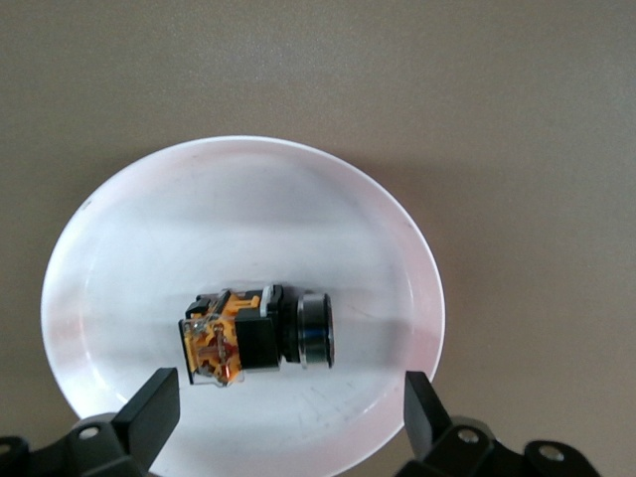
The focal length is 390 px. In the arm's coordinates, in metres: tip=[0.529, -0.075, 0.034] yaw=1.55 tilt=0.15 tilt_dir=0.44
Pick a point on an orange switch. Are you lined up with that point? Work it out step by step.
Orange switch: pixel (253, 333)
Going straight down, the gripper lands at: (294, 363)
Offset right in the image: about -0.017 m
Offset up in the image: about 0.018 m
Image right, in the arm's axes = (cos(yaw), sin(yaw)) = (cos(1.55), sin(1.55)) = (0.021, 1.000)
Image up, in the arm's axes = (-sin(yaw), cos(yaw)) = (-1.000, 0.021)
Move = offset right * image right + offset up * image up = -0.017 * (0.021, 1.000) + 0.018 * (-1.000, 0.021) = (-0.018, -0.017) m
Target = tip + move = (0.529, -0.075) + (-0.018, -0.017) = (0.511, -0.092) m
Distance to move = sqrt((-0.018)^2 + (-0.017)^2) = 0.025 m
Lined up (within 0.02 m)? 0.025 >= 0.02, so no
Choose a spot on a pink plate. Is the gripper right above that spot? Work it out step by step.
Pink plate: pixel (200, 229)
Going straight down, the gripper lands at: (294, 363)
Offset right in the image: about -0.042 m
Offset up in the image: about 0.059 m
Image right, in the arm's axes = (cos(yaw), sin(yaw)) = (cos(1.55), sin(1.55)) = (0.021, 1.000)
Image up, in the arm's axes = (-sin(yaw), cos(yaw)) = (-1.000, 0.021)
Move = offset right * image right + offset up * image up = -0.042 * (0.021, 1.000) + 0.059 * (-1.000, 0.021) = (-0.060, -0.041) m
Target = tip + move = (0.529, -0.075) + (-0.060, -0.041) = (0.469, -0.116) m
Distance to move = sqrt((-0.060)^2 + (-0.041)^2) = 0.073 m
Lined up (within 0.02 m)? 0.073 >= 0.02, so no
